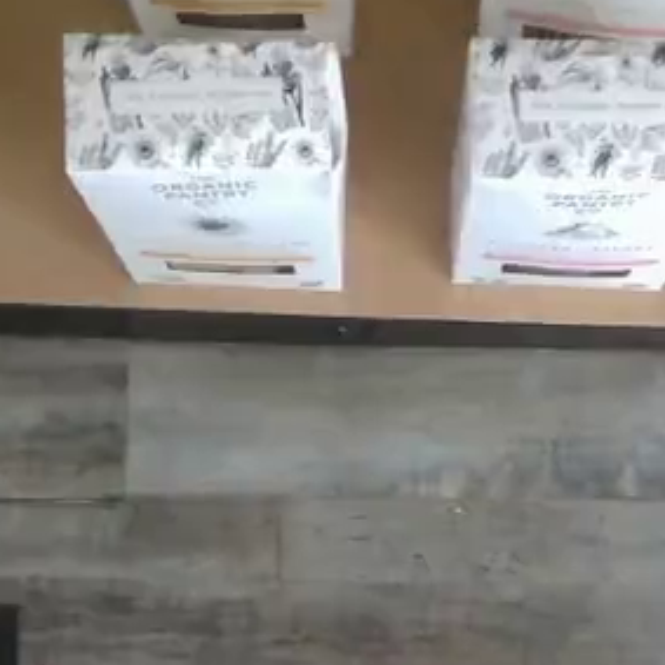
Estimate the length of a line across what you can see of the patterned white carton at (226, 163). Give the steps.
Actual span ≈ 12.3 cm
Opposite edges: (66, 159), (343, 166)
Span in pixels = √((343 - 66)² + (166 - 159)²) = 277 px
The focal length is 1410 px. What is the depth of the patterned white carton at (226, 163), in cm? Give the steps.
Distance = focal length · actual span / span in pixels = 1410 · 12.3 / 277 = 62.6 cm
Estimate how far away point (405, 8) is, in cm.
83.3
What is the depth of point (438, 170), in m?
0.82
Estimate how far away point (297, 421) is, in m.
0.88
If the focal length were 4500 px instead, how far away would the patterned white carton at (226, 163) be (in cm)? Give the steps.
Distance = focal length · actual span / span in pixels = 4500 · 12.3 / 277 = 199.8 cm
